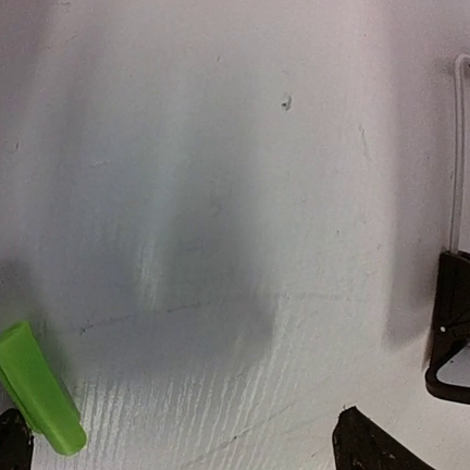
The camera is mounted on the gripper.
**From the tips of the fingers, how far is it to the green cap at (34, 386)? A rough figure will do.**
4 centimeters.

